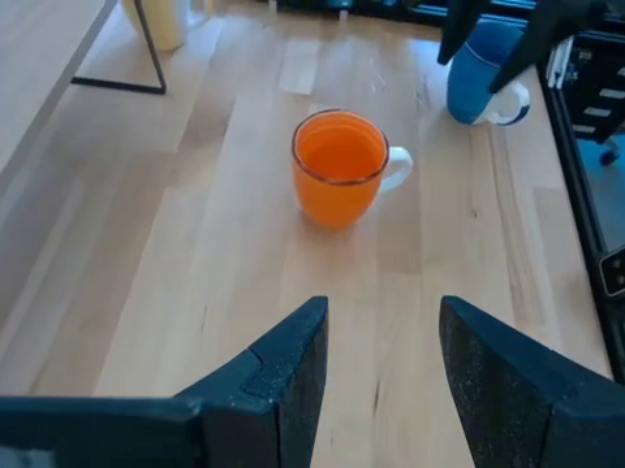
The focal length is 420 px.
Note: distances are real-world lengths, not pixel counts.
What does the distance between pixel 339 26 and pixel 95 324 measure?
514mm

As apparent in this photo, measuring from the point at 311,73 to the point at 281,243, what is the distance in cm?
26.5

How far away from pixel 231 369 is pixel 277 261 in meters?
0.36

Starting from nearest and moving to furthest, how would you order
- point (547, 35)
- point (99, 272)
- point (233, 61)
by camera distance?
point (547, 35) < point (99, 272) < point (233, 61)

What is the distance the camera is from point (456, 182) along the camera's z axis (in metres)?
0.49

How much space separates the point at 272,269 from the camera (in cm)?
42.4

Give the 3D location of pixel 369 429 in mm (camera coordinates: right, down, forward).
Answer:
(48, 166, 352)

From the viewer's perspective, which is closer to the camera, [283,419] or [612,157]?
[283,419]

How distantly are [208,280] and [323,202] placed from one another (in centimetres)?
13.5

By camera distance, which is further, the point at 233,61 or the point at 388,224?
the point at 233,61

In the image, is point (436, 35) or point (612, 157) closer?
point (436, 35)

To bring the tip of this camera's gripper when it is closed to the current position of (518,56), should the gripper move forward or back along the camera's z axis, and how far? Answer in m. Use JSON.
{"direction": "forward", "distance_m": 0.179}

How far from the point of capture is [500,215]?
0.47 metres

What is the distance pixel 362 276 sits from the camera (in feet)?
1.39

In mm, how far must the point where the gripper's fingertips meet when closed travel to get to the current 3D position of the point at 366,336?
296

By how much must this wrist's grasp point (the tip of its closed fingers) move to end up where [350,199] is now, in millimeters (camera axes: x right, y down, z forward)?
(17, -51, 272)

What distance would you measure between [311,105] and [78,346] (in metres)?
0.37

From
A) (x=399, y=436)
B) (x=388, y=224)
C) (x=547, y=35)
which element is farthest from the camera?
(x=388, y=224)

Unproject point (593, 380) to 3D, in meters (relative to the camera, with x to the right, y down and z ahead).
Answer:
(0.043, 0.022, 0.060)

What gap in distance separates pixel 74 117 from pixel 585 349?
0.61 meters

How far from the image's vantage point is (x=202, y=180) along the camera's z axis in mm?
475

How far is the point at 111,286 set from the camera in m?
0.41

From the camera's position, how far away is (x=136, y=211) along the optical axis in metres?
0.45

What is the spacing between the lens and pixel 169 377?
0.37 meters

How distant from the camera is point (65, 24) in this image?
1.213ft

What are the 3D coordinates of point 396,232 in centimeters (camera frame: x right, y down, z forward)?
(9.1, -0.2, 45.2)

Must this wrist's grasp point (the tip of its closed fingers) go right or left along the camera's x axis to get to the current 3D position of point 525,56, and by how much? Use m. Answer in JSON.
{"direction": "right", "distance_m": 0.131}
